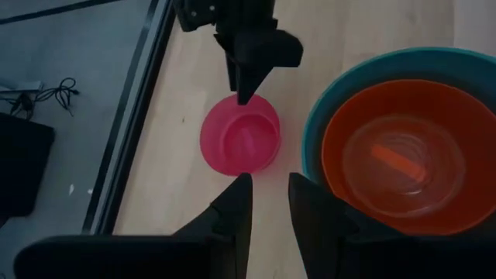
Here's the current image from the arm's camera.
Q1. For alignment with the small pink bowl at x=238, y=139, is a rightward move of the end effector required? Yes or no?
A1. No.

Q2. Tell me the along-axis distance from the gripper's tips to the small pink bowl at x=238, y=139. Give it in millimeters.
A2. 270 mm.

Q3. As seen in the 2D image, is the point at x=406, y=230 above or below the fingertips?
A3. Below.

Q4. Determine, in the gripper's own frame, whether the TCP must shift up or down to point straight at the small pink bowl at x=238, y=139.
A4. Down.

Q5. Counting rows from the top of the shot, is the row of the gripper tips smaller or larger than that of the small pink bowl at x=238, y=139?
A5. Larger.

